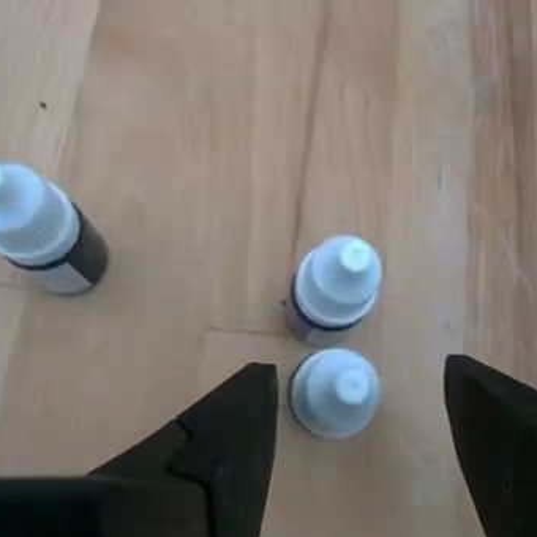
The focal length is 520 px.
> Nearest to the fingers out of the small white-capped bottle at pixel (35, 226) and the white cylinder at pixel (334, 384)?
white cylinder
